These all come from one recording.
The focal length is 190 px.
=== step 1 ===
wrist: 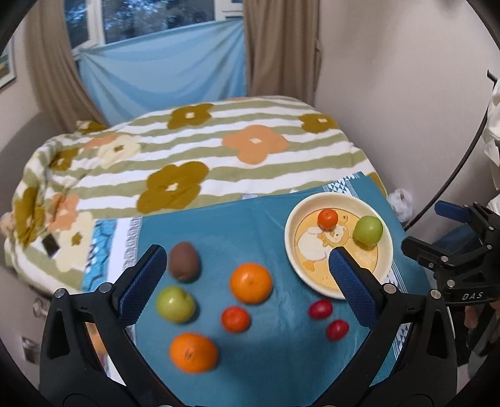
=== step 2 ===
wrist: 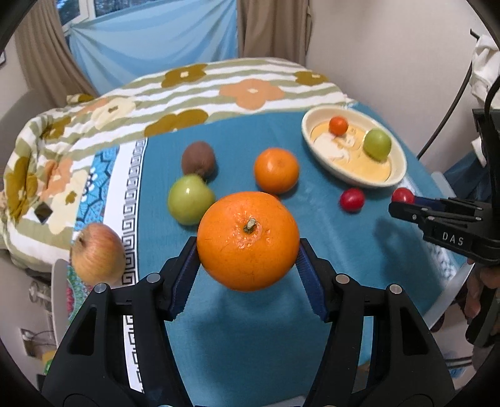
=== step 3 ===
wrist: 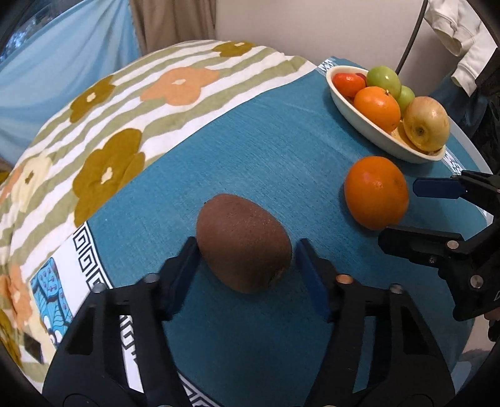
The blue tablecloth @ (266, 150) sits 0.173 metres from the camera.
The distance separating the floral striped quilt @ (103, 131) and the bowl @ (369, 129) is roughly 0.649 metres.
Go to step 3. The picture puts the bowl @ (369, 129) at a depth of 0.158 metres.
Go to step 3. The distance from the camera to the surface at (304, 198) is 0.148 metres.
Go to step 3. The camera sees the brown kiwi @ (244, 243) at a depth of 0.095 metres.
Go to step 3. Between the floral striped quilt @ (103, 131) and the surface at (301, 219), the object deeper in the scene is the floral striped quilt @ (103, 131).
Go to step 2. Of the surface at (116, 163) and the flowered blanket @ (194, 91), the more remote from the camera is the flowered blanket @ (194, 91).
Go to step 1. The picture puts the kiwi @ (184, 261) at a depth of 0.257 metres.
